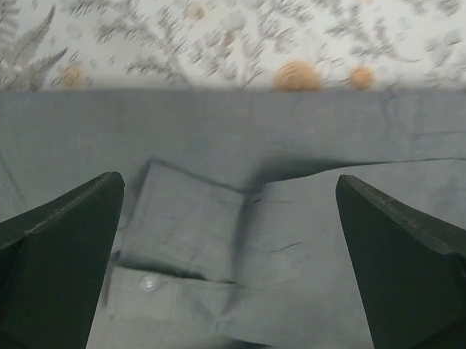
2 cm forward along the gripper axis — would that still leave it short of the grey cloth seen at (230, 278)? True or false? true
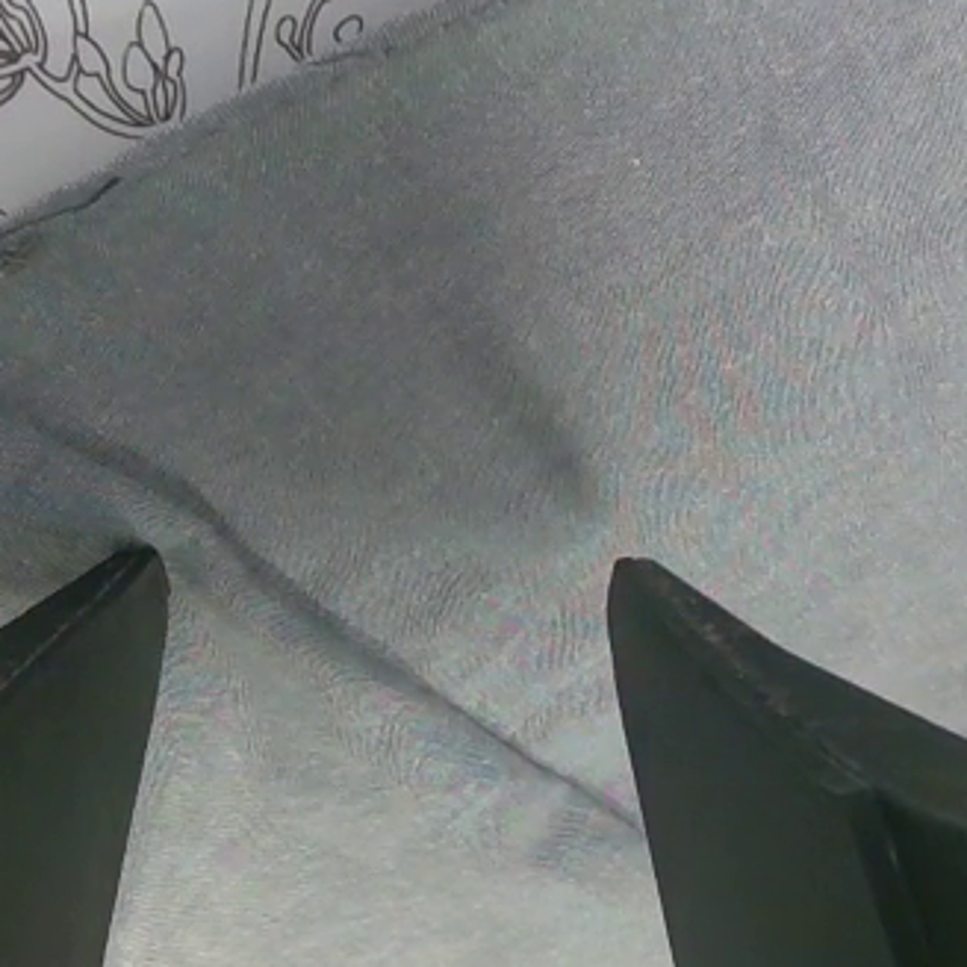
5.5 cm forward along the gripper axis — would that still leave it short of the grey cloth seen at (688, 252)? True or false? false
